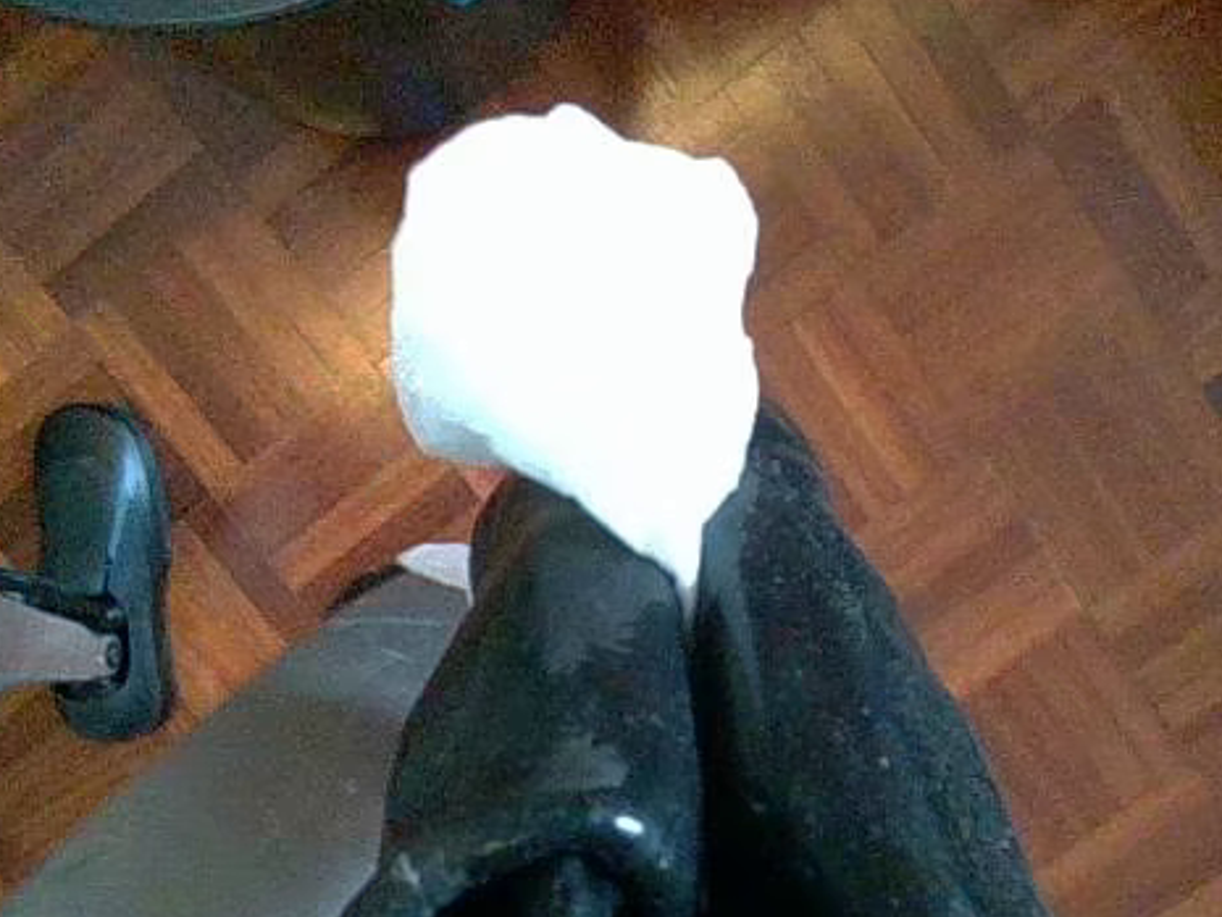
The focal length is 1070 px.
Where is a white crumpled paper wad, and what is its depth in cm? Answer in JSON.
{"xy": [574, 311], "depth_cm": 6.6}
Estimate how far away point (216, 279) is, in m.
0.631
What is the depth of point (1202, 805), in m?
0.714
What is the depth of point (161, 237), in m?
0.627
